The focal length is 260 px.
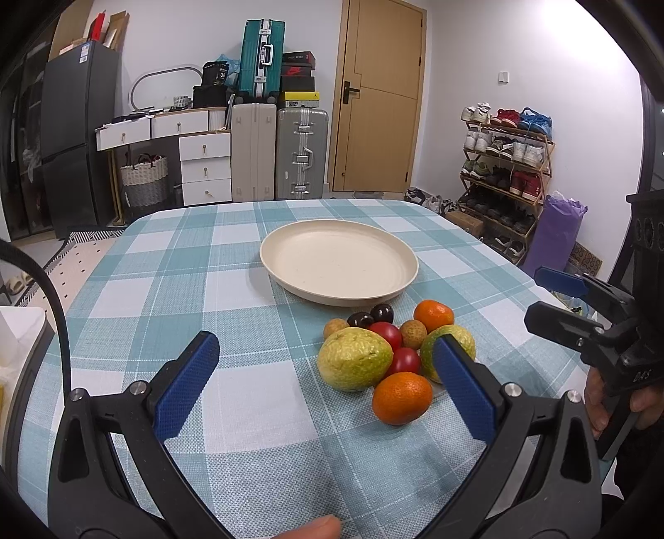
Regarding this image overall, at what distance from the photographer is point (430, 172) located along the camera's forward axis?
2.346 meters

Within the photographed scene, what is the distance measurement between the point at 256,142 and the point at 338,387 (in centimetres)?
167.7

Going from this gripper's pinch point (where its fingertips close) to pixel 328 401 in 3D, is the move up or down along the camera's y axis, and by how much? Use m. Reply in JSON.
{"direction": "down", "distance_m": 0.073}

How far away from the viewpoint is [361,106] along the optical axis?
2.042m

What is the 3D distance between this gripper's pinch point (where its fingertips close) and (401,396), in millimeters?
78

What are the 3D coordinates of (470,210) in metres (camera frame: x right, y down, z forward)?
(1.081, -0.366, 1.660)

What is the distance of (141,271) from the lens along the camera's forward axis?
28.3 cm

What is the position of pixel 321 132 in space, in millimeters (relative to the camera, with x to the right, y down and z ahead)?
(-30, -866, 1577)

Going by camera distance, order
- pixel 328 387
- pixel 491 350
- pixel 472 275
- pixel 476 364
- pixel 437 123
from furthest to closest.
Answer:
pixel 437 123 > pixel 472 275 > pixel 491 350 > pixel 328 387 > pixel 476 364

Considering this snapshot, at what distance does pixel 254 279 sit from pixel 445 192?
2340mm

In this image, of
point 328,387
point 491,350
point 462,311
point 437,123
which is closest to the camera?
point 328,387

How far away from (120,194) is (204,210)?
1.603 metres

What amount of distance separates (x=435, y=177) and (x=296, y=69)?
164.5 centimetres

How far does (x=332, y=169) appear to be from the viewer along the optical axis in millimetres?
2280

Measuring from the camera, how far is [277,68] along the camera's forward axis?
141.7 centimetres

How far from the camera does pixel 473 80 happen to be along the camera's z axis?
1.549 m

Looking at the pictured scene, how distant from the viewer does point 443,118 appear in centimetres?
201.9

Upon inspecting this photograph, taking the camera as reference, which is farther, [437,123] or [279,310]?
[437,123]

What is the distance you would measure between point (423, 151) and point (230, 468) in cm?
282.9

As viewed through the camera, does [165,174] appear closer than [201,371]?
No

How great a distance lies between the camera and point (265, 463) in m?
0.123

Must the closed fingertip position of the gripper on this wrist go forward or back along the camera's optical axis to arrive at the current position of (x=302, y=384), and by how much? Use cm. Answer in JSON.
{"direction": "forward", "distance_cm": 5.5}

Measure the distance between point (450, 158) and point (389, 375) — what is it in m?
2.417

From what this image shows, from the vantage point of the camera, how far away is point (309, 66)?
5.027 feet

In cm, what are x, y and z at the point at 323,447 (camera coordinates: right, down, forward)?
(-0.1, 12.7, 13.8)

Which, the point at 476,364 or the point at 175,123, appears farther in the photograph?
the point at 175,123

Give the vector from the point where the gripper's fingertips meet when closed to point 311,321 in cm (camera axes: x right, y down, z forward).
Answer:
(-1.4, 2.8, 12.2)
